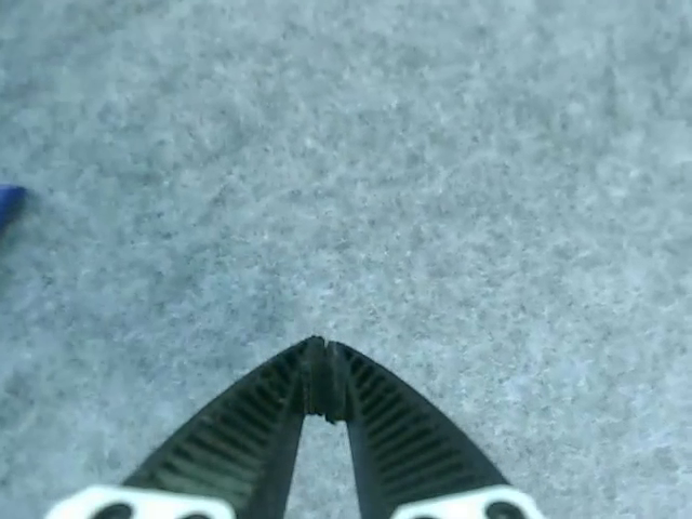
Point 297,422 — depth, in centimetres?
Answer:
10.4
What depth would a depth sensor at the camera report for point 606,183, in centimetres?
Answer:
14.1
What's the depth of point 56,224 in this frame, in centimetres?
Answer:
13.8
What is the distance between the camera and point 245,80, in centimetres?
Answer:
13.4
What distance separates point 234,464 from the camera, in centimetres?
Answer:
8.3
What is the distance between the camera and point 261,335, in centimetres?
Answer:
14.4
Point 261,335 is how far from point 297,422, in centimetres?
Answer:
4.4
